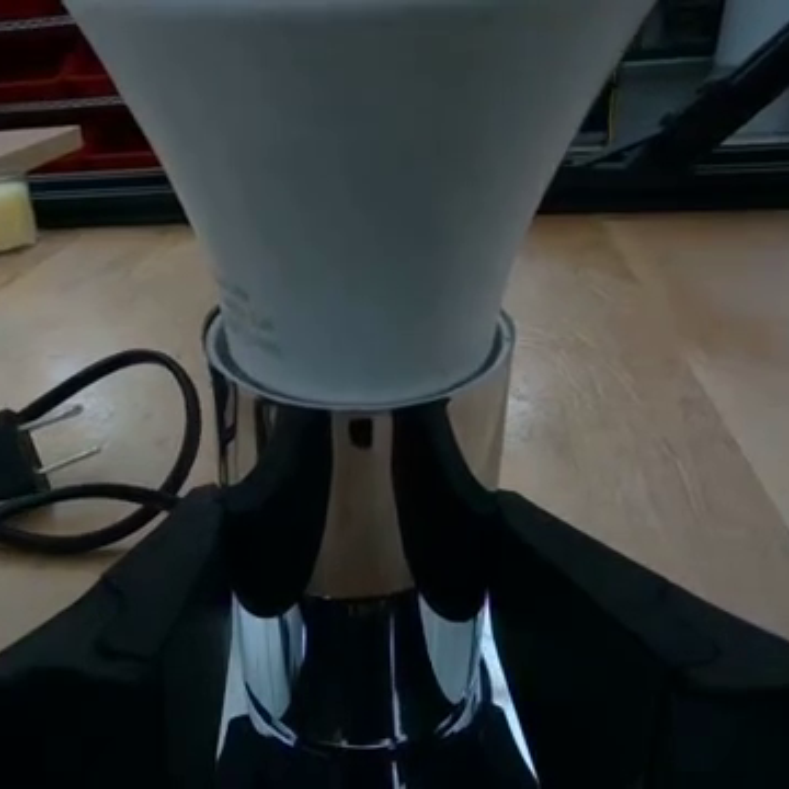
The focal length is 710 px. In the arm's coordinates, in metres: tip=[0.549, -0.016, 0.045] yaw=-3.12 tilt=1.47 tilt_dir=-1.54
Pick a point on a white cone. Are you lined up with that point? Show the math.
White cone: at (362, 121)
Spot straight below the gripper: (368, 736)
Error right in the image ~ -0.001 m
Error up in the image ~ -0.027 m, after correcting for the viewing angle (in raw pixels, the point is above the landing spot)
Image right, in the arm's axes = (cos(yaw), sin(yaw)) = (cos(-3.12), sin(-3.12)) = (-1.000, -0.022)
Image up, in the arm's axes = (-sin(yaw), cos(yaw)) = (0.022, -1.000)
Move = error right * image right + error up * image up = -0.001 * (-1.000, -0.022) + (-0.027) * (0.022, -1.000) = (0.000, 0.027) m
Target = tip + move = (0.549, -0.016) + (0.000, 0.027) = (0.549, 0.011) m
Length of the move = sqrt(0.000**2 + 0.027**2) = 0.027 m
Lined up (within 0.02 m)? 0.027 >= 0.02, so no
